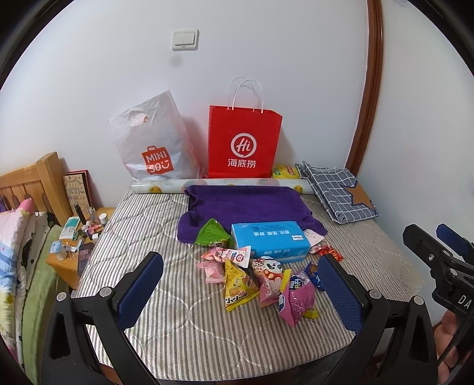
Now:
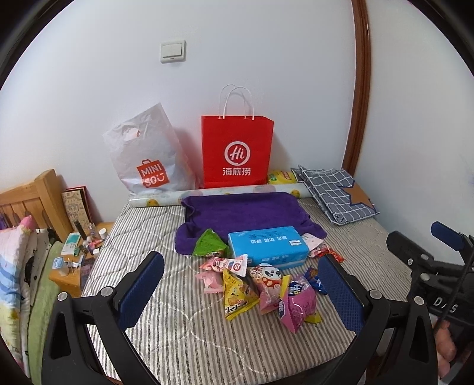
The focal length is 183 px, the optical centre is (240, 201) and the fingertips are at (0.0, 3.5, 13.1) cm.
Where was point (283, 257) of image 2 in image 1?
[285, 251]
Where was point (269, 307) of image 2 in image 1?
[268, 300]
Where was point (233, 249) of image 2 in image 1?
[235, 240]
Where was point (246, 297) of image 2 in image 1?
[247, 288]
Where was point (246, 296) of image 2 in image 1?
[247, 287]
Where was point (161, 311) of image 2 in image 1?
[161, 299]
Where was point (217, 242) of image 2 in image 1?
[220, 232]
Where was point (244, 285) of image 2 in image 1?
[246, 276]
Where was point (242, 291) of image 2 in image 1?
[244, 282]
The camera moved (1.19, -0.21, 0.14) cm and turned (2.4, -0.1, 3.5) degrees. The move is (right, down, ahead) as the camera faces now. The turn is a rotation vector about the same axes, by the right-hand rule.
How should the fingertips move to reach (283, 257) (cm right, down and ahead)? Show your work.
In image 1: (285, 251)
Lens distortion: small
Without the rotation = (285, 251) rotated by (-2.4, 0.1, -3.5) degrees = (289, 256)
Parallax in x = 289 - 283 = 6 px, too small to triangulate
Depth by eye ≈ 35.1 cm
Right of the camera ≈ 8.7 cm
Down from the camera ≈ 11.4 cm
Offset = (right, down, depth) - fingertips = (8.7, 11.4, 35.1) - (0.0, 3.5, 13.1) = (8.7, 7.9, 22.0) cm
Between the fingers? no
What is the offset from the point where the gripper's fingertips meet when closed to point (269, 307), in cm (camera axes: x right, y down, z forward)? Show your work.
In image 1: (268, 300)
Lens distortion: too large to triangulate
Depth by eye ≈ 27.8 cm
Right of the camera ≈ 5.0 cm
Down from the camera ≈ 18.6 cm
Offset = (right, down, depth) - fingertips = (5.0, 18.6, 27.8) - (0.0, 3.5, 13.1) = (5.0, 15.1, 14.7) cm
Between the fingers? no
